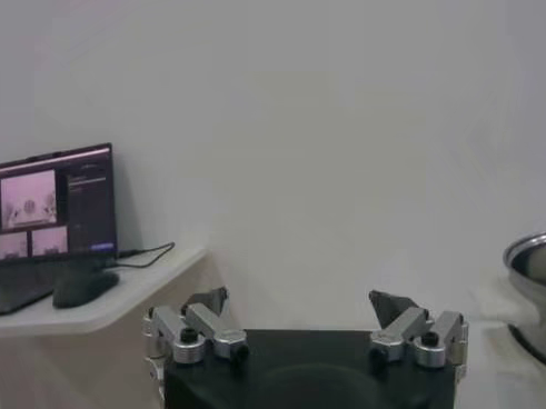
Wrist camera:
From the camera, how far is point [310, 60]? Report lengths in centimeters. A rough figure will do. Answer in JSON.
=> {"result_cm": 70}
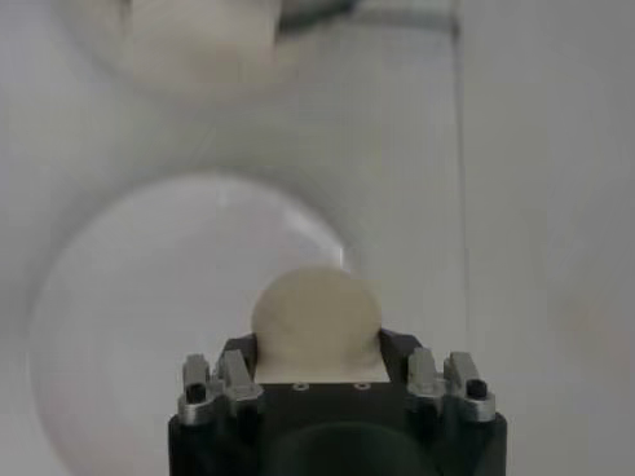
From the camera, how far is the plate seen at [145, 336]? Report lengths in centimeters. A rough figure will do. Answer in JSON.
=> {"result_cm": 38}
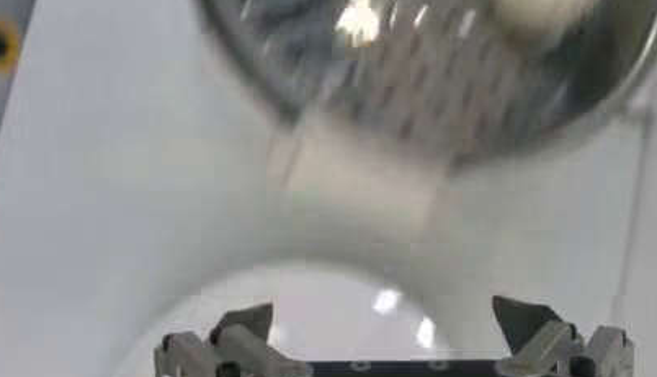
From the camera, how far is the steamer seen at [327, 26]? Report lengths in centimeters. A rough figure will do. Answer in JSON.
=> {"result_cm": 33}
